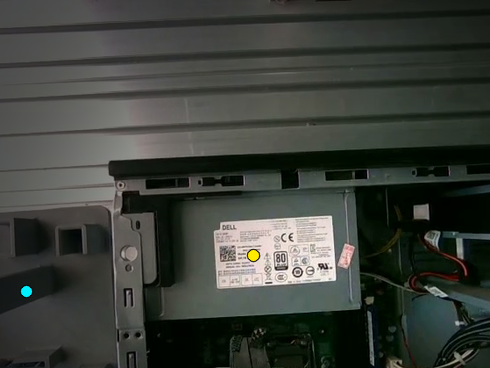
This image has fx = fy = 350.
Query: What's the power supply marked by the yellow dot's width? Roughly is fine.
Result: 77 mm
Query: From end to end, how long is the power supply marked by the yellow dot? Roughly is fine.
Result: 116 mm
